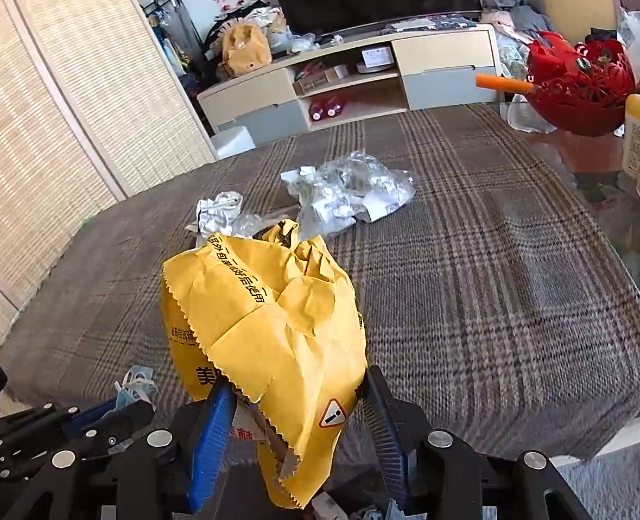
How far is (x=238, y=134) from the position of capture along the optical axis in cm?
141.4

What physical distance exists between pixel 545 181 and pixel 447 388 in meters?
0.263

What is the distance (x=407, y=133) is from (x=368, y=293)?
1.065ft

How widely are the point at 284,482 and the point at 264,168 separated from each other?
1.650ft

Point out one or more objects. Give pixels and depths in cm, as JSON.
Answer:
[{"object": "crumpled yellow paper bag", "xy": [267, 317], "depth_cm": 10.3}]

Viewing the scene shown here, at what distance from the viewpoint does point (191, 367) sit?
0.408 feet

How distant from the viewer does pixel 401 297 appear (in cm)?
24.9

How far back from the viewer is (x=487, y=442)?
191 millimetres

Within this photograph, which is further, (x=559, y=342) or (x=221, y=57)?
(x=221, y=57)

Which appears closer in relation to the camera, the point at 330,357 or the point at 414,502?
the point at 414,502

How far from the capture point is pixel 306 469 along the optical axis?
10.0 cm

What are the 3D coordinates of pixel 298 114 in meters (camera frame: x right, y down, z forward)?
(-0.095, -0.729, 1.555)

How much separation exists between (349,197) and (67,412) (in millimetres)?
308

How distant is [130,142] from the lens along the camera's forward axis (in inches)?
35.67

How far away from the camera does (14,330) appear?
1.546ft

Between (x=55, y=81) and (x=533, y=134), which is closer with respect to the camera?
(x=533, y=134)

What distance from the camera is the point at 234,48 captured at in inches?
54.59

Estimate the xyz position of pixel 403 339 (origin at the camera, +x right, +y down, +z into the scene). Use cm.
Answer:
(5.8, 5.4, 22.1)
